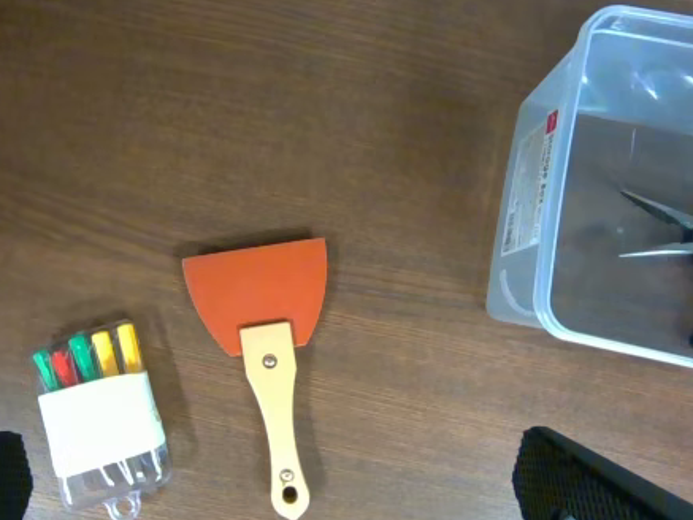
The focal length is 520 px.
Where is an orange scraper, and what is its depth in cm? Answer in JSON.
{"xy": [259, 284], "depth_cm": 35.0}
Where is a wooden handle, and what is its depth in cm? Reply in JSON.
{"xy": [268, 347], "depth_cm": 34.4}
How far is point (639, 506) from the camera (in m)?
0.07
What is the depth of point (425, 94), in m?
0.38
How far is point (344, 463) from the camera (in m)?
0.35
